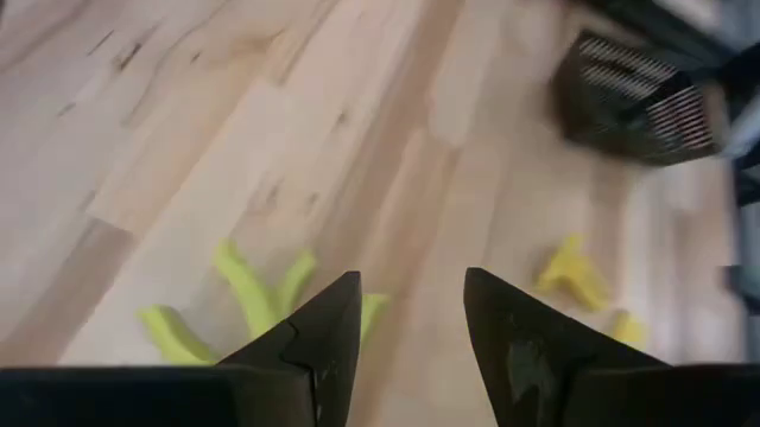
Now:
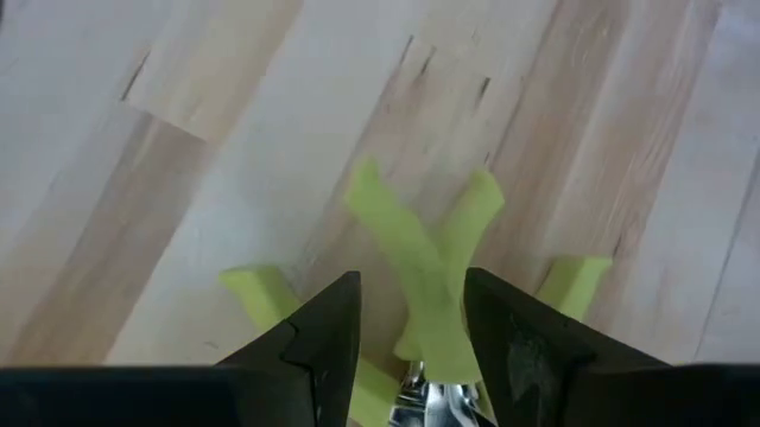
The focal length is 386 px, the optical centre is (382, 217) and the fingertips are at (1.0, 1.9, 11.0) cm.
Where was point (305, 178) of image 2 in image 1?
[195, 256]
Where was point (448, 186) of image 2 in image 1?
[286, 258]
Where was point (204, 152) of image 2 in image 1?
[132, 240]
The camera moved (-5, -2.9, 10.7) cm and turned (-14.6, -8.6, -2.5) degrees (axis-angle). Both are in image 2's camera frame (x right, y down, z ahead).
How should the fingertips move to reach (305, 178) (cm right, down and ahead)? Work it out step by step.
Match in image 1: (195, 256)
Lens distortion: small
Without the rotation = (195, 256) rotated by (14.6, 8.6, 2.5) degrees = (262, 151)
Parallax in x = 262 − 305 = -43 px
Pixels from centre = 262 − 382 = -120 px
Depth = (focal length × move right − pixels from centre × move ahead) / parallax = (386 × (-5) − (-120) × 10.7) / (-43) = (-1930 − (-1284)) / (-43) = -646 / (-43) = 15.0 cm
Right of the camera = (x − centre x) × depth / focal length = (305 − 382) × 15.0 / 386 = -3.0 cm
Down from the camera = (y − centre y) × depth / focal length = (178 − 217) × 15.0 / 386 = -1.5 cm
Offset = (right, down, depth) − fingertips = (-3.0, -1.5, 15.0) − (1.0, 1.9, 11.0) = (-4.0, -3.4, 4.0) cm
Between the fingers? no
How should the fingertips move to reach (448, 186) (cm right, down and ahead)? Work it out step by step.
Match in image 1: (286, 258)
Lens distortion: small
Without the rotation = (286, 258) rotated by (14.6, 8.6, 2.5) degrees = (346, 156)
Parallax in x = 346 − 448 = -102 px
Pixels from centre = 346 − 382 = -36 px
Depth = (focal length × move right − pixels from centre × move ahead) / parallax = (386 × (-5) − (-36) × 10.7) / (-102) = (-1930 − (-385.2)) / (-102) = -1544.8 / (-102) = 15.1 cm
Right of the camera = (x − centre x) × depth / focal length = (448 − 382) × 15.1 / 386 = 2.6 cm
Down from the camera = (y − centre y) × depth / focal length = (186 − 217) × 15.1 / 386 = -1.2 cm
Offset = (right, down, depth) − fingertips = (2.6, -1.2, 15.1) − (1.0, 1.9, 11.0) = (1.6, -3.1, 4.1) cm
Between the fingers? no
